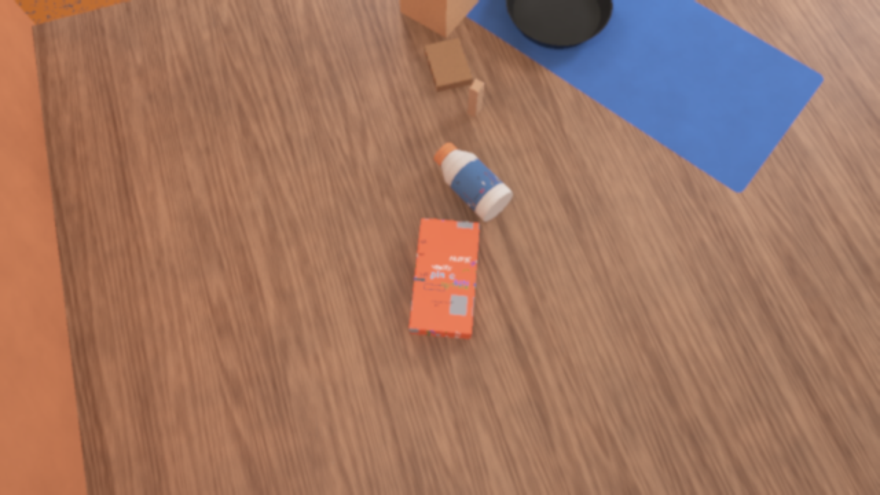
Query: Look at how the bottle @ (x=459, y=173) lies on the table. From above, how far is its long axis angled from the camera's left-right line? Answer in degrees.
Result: Approx. 48°
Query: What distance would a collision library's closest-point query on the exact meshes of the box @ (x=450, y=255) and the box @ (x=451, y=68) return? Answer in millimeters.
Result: Approx. 194 mm
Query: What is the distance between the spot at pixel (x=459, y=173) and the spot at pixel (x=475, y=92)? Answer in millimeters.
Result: Approx. 110 mm
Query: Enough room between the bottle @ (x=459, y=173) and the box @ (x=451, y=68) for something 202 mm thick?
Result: No
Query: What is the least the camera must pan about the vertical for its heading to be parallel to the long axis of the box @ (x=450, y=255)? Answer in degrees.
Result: Approx. 6°
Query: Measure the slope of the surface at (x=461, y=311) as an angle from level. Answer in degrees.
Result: Approx. 0°
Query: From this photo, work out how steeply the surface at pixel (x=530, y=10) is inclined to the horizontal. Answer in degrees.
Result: Approx. 0°
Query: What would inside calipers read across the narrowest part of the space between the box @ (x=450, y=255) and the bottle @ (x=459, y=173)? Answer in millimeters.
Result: Approx. 8 mm
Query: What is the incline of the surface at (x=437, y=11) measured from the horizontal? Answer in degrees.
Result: Approx. 90°
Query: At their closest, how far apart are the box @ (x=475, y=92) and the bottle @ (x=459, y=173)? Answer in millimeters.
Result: Approx. 63 mm
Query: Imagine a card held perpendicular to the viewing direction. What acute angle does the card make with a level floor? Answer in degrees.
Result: Approx. 21°
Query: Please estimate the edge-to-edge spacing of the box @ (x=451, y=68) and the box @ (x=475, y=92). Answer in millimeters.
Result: Approx. 31 mm
